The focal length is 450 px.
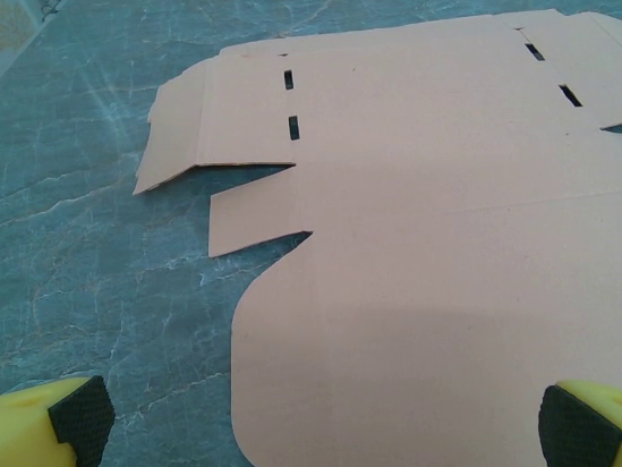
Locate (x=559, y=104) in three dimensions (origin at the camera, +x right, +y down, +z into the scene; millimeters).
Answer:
(139, -72, 245)

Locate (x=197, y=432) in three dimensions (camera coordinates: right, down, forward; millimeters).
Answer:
(-39, 69, 155)

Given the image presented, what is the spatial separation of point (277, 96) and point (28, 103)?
0.162 metres

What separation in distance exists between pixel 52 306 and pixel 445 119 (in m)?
0.215

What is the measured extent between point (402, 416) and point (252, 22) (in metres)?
0.290

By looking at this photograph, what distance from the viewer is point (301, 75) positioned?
28.1 cm

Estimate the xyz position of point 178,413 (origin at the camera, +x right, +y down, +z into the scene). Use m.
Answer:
(-0.048, 0.064, 0.160)

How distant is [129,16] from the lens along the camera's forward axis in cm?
34.9

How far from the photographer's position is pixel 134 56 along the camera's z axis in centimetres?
31.2

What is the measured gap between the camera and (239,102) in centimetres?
25.3

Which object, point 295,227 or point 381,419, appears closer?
point 381,419

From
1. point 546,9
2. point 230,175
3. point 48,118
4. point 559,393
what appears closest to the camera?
point 559,393

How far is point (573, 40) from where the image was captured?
0.923 ft

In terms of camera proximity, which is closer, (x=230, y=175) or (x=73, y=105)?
(x=230, y=175)

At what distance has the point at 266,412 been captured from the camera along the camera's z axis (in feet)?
0.516

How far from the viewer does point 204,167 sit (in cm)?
23.6

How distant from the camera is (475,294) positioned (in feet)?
0.585

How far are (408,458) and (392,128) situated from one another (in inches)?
6.50

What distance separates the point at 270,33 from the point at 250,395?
253 millimetres

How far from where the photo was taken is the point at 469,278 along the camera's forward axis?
0.183 metres

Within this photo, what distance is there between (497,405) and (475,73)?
0.199 meters

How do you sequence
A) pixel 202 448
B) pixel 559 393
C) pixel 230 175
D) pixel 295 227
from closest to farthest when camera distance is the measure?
pixel 559 393
pixel 202 448
pixel 295 227
pixel 230 175
